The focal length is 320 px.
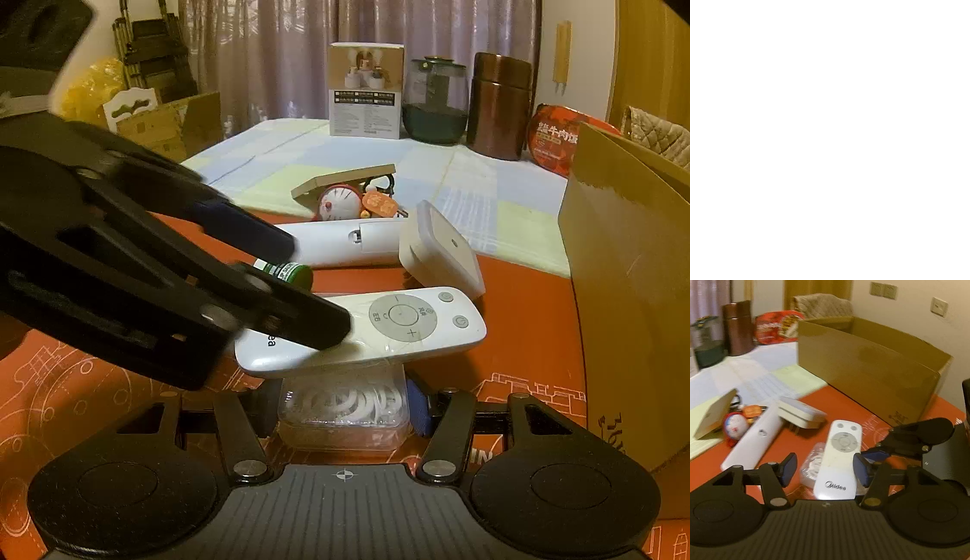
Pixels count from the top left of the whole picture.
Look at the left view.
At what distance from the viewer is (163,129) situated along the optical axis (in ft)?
3.04

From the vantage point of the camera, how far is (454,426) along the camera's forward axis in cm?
7.3

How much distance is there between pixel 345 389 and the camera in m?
0.12

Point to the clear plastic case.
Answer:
[345,409]

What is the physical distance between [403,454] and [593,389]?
4.94 inches

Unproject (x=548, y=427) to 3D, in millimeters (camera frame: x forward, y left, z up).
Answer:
(67, -53, -33)

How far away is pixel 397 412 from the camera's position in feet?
0.37

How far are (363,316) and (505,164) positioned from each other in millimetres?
483

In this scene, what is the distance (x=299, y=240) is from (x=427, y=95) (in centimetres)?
41.3

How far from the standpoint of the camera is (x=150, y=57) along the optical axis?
1142mm

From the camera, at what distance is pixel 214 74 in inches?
54.50

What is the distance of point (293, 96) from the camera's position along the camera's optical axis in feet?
4.52

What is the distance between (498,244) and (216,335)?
27.8 cm

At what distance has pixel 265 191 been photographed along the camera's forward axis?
0.37 m

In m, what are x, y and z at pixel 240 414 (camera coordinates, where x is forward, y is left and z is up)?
(0.078, 0.027, -0.030)

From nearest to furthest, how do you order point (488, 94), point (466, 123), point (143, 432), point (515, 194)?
point (143, 432)
point (515, 194)
point (488, 94)
point (466, 123)

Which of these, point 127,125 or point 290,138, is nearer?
point 290,138

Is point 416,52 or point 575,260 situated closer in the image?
point 575,260
